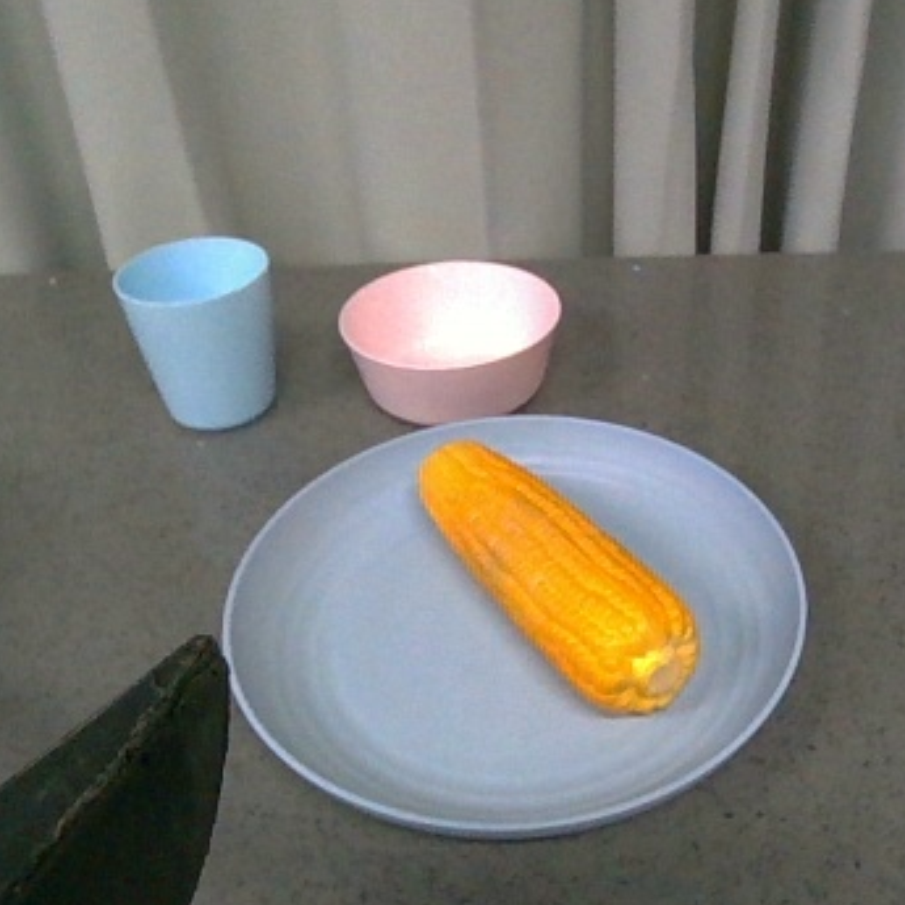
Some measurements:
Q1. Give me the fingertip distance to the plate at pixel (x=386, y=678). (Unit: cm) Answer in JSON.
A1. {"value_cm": 31.8}

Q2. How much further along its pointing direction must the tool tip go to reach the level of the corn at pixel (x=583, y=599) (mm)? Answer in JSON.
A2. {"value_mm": 220}

